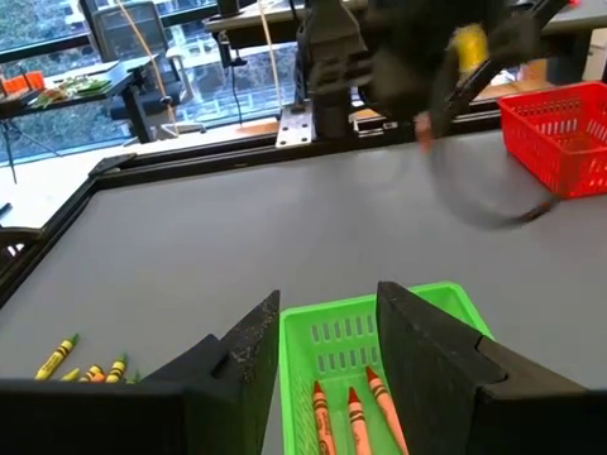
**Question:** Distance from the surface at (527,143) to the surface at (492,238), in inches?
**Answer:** approximately 5.2 inches

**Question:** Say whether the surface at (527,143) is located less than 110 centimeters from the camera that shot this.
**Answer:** yes

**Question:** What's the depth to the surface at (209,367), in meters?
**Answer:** approximately 0.062 meters

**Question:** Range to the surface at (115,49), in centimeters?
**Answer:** approximately 295.9 centimeters

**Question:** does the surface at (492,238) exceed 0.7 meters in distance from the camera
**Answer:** no

